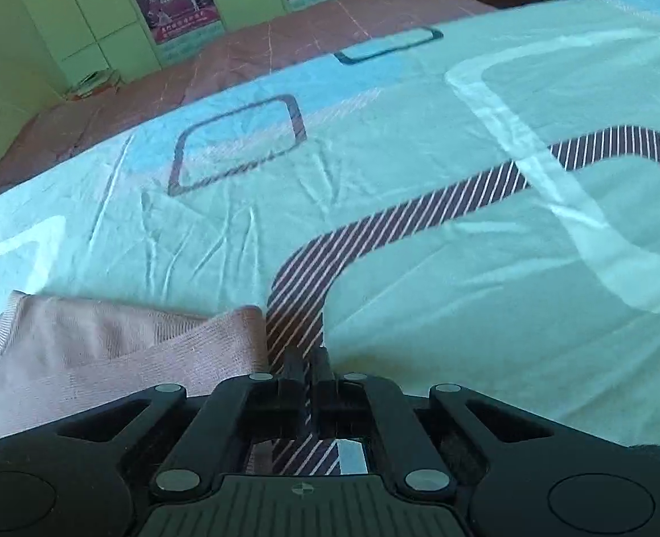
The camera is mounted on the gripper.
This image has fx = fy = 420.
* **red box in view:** No
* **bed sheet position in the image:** column 474, row 260
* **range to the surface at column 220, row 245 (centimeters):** 23.0
